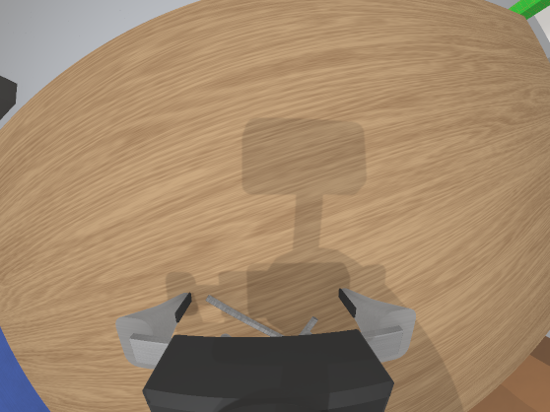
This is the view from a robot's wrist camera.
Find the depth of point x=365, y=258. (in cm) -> The camera is 16.8 cm from point x=365, y=258.
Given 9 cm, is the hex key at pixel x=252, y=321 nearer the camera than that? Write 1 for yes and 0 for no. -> 0
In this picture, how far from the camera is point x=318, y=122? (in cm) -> About 16.6 cm from the camera.
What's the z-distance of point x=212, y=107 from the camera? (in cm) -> That's 16.2 cm.
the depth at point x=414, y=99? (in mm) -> Maybe 171 mm.
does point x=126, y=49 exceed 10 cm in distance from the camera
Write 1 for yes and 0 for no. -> 1
